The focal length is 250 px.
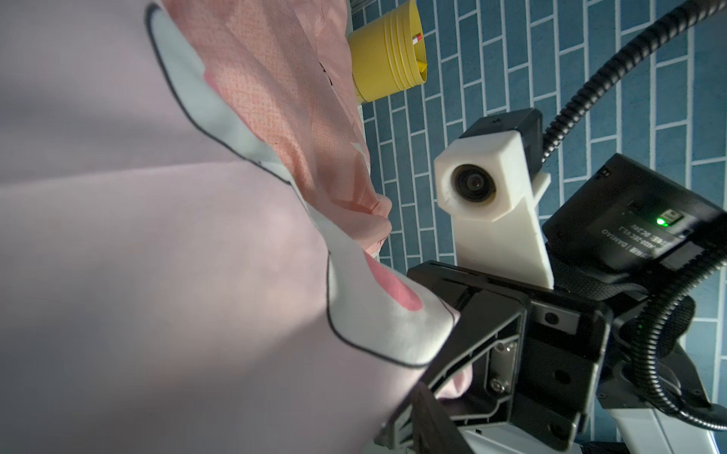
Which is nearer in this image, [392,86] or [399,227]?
[392,86]

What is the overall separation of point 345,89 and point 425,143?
330mm

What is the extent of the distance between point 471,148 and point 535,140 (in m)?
0.031

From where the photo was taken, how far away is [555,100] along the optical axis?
0.502m

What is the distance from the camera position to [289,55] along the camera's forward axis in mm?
214

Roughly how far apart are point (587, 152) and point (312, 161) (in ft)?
1.826

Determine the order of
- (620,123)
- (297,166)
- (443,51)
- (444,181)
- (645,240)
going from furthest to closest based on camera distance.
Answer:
1. (443,51)
2. (620,123)
3. (297,166)
4. (645,240)
5. (444,181)

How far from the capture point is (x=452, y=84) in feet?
1.899

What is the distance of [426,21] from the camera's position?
582 mm

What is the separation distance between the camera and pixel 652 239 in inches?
5.26

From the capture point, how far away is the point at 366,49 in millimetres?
433

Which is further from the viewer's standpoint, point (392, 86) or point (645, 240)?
point (392, 86)

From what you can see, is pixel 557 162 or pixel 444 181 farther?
pixel 557 162

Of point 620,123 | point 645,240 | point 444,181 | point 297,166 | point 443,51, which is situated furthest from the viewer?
point 443,51

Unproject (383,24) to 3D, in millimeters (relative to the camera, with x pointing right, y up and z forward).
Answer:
(42, 329, 421)

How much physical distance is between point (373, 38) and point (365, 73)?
49mm

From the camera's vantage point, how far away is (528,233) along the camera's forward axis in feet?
0.370

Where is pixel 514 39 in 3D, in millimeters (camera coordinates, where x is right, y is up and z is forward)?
(318, 376, 517)

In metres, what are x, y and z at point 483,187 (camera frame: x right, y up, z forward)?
(0.053, 0.019, 0.106)

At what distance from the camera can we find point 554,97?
19.73 inches

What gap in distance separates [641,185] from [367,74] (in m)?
0.429

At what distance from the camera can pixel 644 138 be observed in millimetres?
451

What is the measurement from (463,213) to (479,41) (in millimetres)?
613
